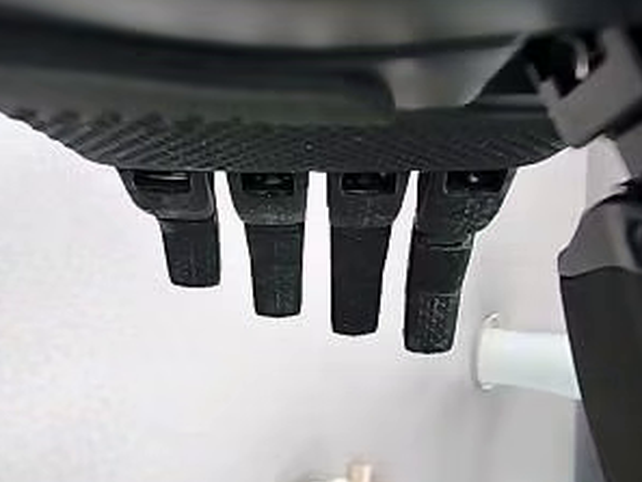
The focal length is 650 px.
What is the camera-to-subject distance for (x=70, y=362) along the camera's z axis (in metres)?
0.757

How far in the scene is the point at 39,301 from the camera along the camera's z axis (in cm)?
72.7

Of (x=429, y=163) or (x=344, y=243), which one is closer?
(x=429, y=163)

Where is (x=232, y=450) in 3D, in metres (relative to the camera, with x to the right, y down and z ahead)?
(-0.137, 0.327, 0.995)

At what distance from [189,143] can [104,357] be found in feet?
2.516

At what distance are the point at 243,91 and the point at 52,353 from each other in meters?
0.750

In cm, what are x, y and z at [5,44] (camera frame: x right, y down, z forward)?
(-2.5, -1.5, 5.6)

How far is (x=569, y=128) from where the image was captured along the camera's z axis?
0.070m

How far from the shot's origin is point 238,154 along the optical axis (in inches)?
3.65

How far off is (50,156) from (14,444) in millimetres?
316

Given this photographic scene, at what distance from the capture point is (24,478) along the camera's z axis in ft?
2.290

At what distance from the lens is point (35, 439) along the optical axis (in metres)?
0.712

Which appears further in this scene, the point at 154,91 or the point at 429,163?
the point at 429,163

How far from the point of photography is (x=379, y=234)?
15.2 centimetres

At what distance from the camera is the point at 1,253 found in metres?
0.693

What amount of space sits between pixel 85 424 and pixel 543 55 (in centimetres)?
80.1

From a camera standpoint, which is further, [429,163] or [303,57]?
[429,163]

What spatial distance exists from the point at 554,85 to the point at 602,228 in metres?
0.016

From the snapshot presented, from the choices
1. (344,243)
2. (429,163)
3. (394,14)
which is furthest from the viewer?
(344,243)

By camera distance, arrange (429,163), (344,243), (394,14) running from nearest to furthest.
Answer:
(394,14), (429,163), (344,243)

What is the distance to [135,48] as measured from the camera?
5.7 centimetres

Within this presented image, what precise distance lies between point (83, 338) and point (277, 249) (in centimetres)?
66.8

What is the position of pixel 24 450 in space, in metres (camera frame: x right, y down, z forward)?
(-0.328, 0.230, 0.700)
